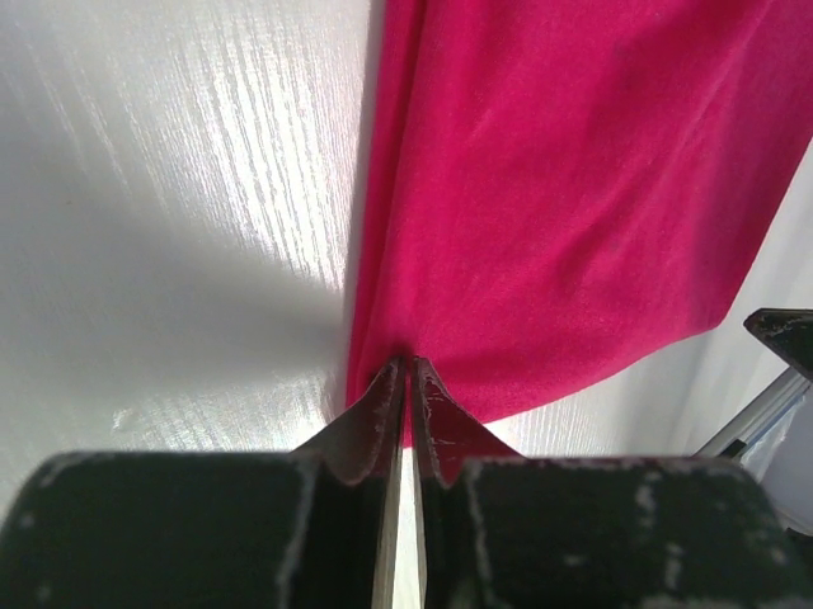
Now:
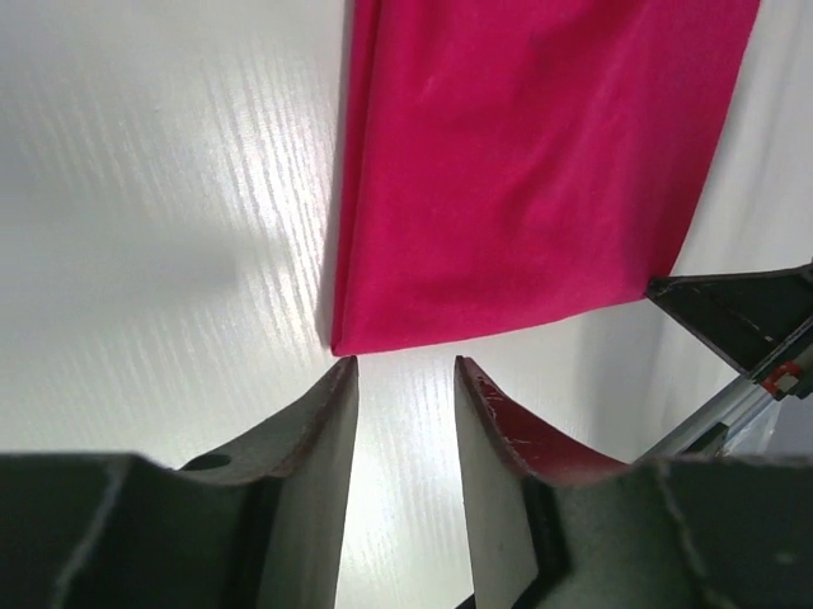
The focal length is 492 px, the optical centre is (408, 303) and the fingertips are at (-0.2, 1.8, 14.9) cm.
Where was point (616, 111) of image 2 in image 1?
[702, 132]
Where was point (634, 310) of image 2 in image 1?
[676, 349]
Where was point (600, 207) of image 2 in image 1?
[669, 248]
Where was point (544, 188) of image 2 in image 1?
[613, 237]
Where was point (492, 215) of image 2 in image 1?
[547, 274]
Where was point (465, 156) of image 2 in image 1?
[522, 207]
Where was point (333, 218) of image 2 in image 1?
[347, 294]
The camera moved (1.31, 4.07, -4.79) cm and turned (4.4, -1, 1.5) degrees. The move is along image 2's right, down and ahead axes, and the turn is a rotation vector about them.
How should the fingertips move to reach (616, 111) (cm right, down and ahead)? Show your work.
Same point in image 1: (702, 132)
Lens distortion: small
With the camera's turn undone = (702, 132) rotated by (-4.4, 1, -1.5) degrees = (702, 164)
Parallax in x = 702 - 616 = 86 px
Pixels from centre = 702 - 408 = 294 px
Depth = (focal length · move right - pixels from centre · move ahead) / parallax = (492 · 1.31 - 294 · (-4.79)) / 86 = (644.52 - (-1408.26)) / 86 = 2052.78 / 86 = 23.9 cm
Right of the camera ≈ 10.3 cm
Down from the camera ≈ -9.5 cm
From the fingertips = (right, down, depth) - fingertips = (10.3, -9.5, 23.9) - (-0.2, 1.8, 14.9) = (10.5, -11.3, 9.0) cm
Is that point where the fingertips would close? no
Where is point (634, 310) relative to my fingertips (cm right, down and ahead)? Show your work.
Same point in image 1: (676, 349)
Lens distortion: small
With the camera's turn undone = (676, 349) rotated by (-4.4, 1, -1.5) degrees = (692, 381)
Parallax in y = 381 - 310 = 71 px
Pixels from centre = 381 - 303 = 78 px
Depth = (focal length · move down - pixels from centre · move ahead) / parallax = (492 · 4.07 - 78 · (-4.79)) / 71 = (2002.44 - (-373.62)) / 71 = 2376.06 / 71 = 33.5 cm
Right of the camera ≈ 15.5 cm
Down from the camera ≈ 0.5 cm
From the fingertips = (right, down, depth) - fingertips = (15.5, 0.5, 33.5) - (-0.2, 1.8, 14.9) = (15.7, -1.3, 18.6) cm
Is that point where the fingertips would close? no
